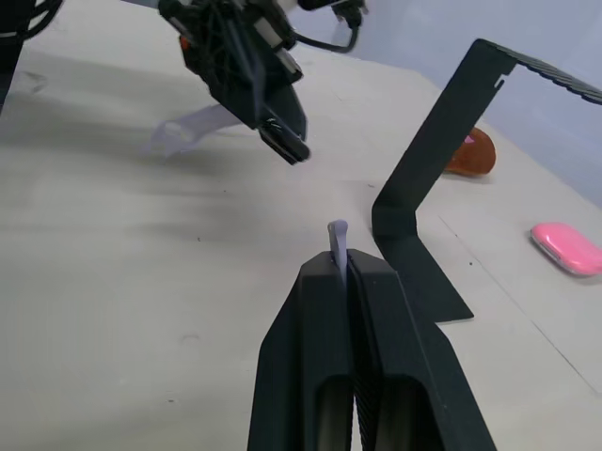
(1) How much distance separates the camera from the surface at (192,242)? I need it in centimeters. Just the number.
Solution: 27
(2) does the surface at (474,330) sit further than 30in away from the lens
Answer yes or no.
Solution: no
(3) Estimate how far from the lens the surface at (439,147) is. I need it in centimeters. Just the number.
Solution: 33
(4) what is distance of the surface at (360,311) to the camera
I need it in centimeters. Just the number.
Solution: 7
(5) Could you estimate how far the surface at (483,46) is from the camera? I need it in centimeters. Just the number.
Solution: 27
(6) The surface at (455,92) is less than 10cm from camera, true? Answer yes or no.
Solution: no
